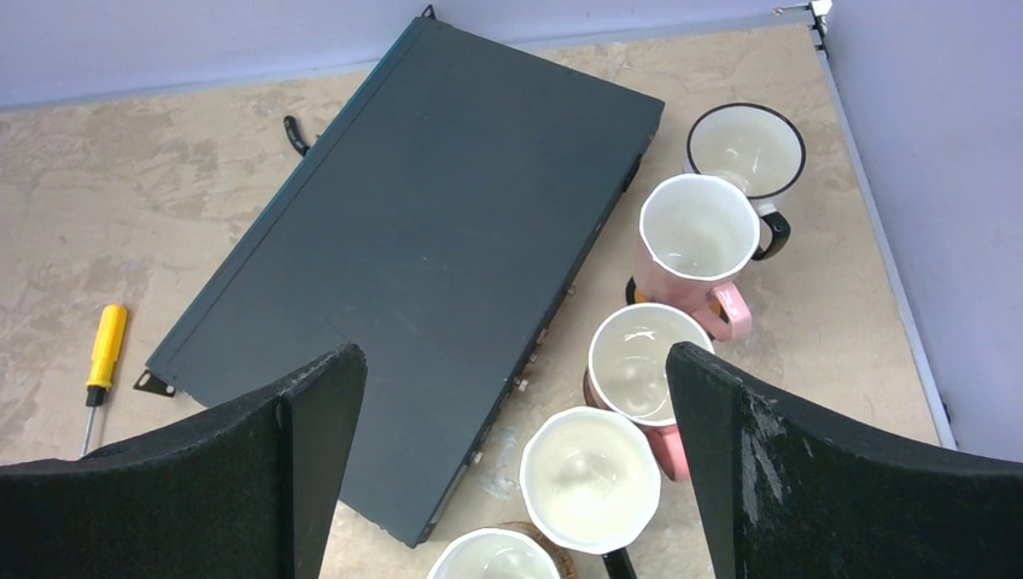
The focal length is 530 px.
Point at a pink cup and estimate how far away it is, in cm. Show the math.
Location: (697, 244)
Edge pixels: (635, 250), (748, 260)
Apparent size = √((748 − 635)² + (260 − 250)²) = 113 px
Physical size ≈ 8.1 cm
Depth = focal length × physical size ÷ apparent size = 530 × 8.1 ÷ 113 = 38.0 cm
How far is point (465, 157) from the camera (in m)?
0.49
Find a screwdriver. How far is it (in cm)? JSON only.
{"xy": [115, 314], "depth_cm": 50.6}
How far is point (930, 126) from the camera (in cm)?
44.8
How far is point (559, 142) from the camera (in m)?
0.49
